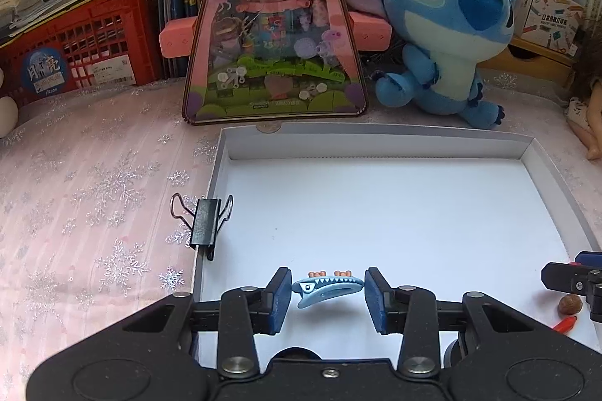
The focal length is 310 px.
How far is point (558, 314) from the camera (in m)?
0.18
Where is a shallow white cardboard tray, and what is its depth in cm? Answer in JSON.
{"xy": [544, 171], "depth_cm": 25.3}
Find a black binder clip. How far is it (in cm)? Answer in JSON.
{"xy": [204, 223], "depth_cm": 16.9}
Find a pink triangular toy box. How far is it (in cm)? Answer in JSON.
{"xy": [273, 42], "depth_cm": 24.6}
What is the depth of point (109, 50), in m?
0.27
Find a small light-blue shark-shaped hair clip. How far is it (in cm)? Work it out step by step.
Position in the image: (326, 291)
Edges: (299, 295), (356, 277)
Span in pixels = √((356 − 299)² + (295 − 277)²) = 60 px
True span ≈ 3.0 cm
Depth = focal length × true span ÷ span in pixels = 310 × 3.0 ÷ 60 = 15.5 cm
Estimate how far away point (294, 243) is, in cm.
20.5
